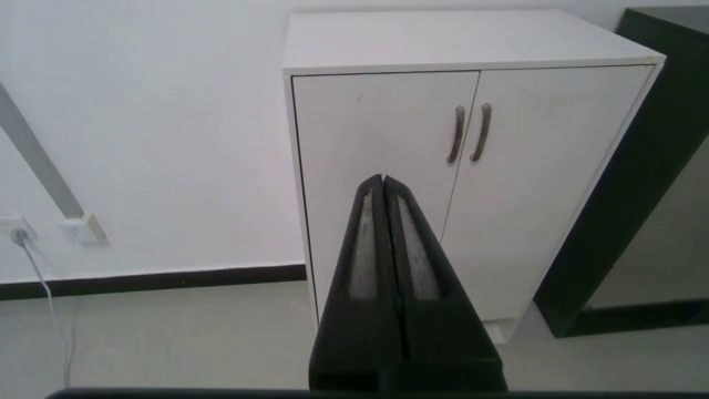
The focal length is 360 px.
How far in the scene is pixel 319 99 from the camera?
44.8 cm

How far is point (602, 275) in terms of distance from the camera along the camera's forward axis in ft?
2.60

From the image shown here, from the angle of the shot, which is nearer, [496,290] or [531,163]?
[531,163]

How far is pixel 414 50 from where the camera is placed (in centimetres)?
47.4

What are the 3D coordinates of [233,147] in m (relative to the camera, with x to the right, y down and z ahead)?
(-0.261, -0.121, 0.792)

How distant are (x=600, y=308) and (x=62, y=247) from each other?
1.39m

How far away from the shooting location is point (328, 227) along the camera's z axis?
1.956 ft

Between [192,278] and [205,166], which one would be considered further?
[192,278]

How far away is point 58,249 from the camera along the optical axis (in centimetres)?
94.3

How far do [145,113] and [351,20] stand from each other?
451 mm

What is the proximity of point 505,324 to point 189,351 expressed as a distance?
2.707 feet

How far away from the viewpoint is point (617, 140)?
0.55 m

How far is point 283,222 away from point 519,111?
0.63 m

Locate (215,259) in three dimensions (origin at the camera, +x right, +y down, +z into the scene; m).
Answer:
(-0.385, 0.158, 1.016)

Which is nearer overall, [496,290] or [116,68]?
[116,68]

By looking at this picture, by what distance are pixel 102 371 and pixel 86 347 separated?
0.10 metres

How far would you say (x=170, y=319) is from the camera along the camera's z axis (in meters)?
1.00

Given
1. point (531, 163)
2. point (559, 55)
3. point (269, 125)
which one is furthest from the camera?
point (269, 125)

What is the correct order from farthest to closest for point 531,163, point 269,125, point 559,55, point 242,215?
point 242,215
point 269,125
point 531,163
point 559,55

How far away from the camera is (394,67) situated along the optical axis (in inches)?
17.19

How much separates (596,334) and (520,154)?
2.487 ft

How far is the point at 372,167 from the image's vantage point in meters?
0.53

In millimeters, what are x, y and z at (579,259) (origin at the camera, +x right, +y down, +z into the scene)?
(535, 133, 850)
